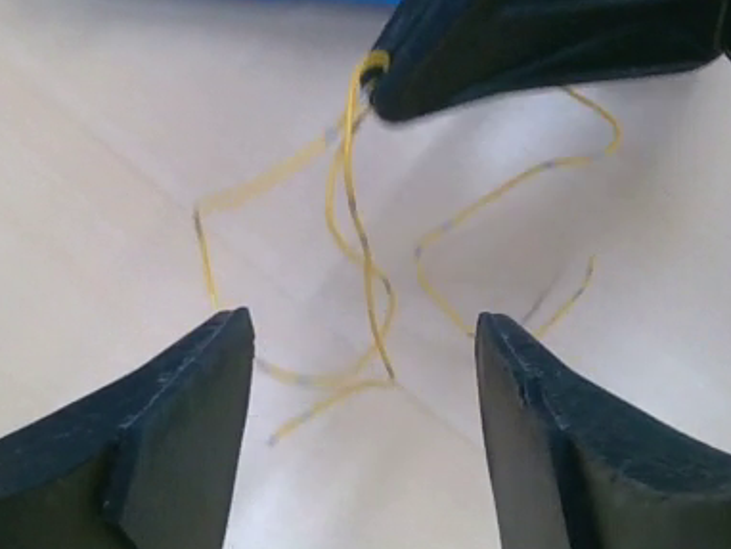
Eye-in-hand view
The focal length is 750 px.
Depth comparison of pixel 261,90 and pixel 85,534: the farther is pixel 261,90.
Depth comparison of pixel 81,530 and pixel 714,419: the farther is pixel 714,419.
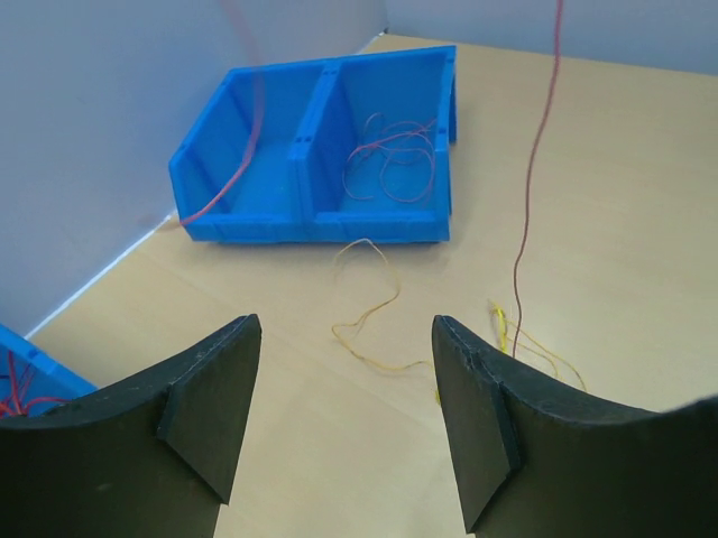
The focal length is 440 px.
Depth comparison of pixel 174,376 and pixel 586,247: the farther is pixel 586,247.
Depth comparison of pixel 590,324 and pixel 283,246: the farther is pixel 283,246.
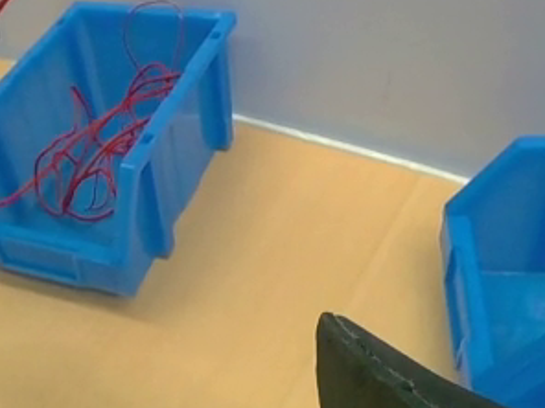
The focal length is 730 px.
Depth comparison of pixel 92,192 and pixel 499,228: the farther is pixel 92,192.
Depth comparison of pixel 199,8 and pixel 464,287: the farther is pixel 199,8.
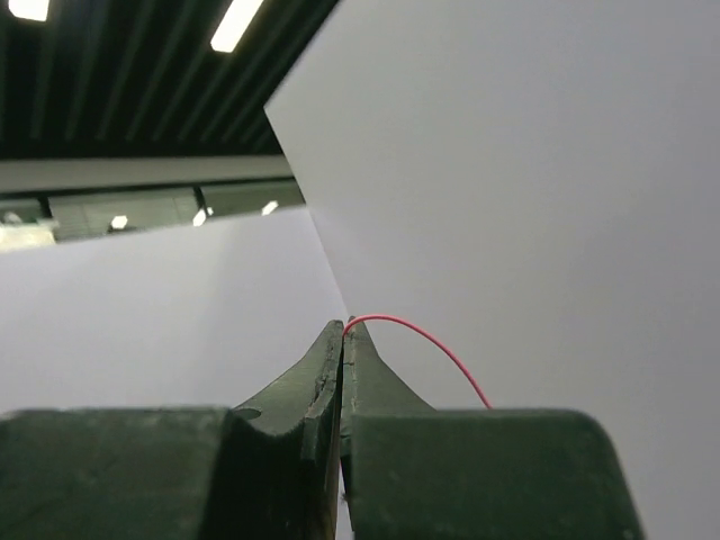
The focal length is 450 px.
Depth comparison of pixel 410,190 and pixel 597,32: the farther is pixel 410,190.
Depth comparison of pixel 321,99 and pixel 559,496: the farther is pixel 321,99.
